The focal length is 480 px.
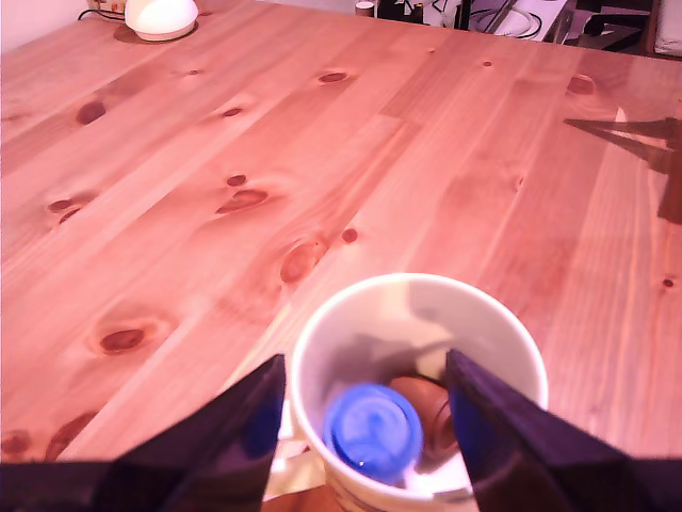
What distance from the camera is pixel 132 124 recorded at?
0.435 m

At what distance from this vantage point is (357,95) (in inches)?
17.77

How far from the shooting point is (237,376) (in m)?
0.253

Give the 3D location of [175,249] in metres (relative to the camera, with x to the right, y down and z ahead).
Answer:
(-0.113, -0.007, 0.321)

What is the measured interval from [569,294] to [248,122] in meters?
0.298

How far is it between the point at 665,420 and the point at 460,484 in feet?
0.339

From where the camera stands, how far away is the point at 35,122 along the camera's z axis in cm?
44.6

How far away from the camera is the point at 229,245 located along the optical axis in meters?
0.320

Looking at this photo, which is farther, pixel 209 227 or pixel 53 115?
pixel 53 115

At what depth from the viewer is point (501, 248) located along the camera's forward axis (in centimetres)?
30.6

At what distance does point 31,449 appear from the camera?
0.231 meters

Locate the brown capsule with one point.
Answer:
[423,405]

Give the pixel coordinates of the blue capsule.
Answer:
[372,430]

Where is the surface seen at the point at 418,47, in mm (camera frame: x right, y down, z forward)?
(79, -228, 517)

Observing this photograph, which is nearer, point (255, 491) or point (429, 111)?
point (255, 491)

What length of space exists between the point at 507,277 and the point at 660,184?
0.497 feet

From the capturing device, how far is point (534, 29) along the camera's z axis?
128.7 cm

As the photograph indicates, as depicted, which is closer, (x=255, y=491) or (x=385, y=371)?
(x=255, y=491)

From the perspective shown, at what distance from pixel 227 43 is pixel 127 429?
1.493ft
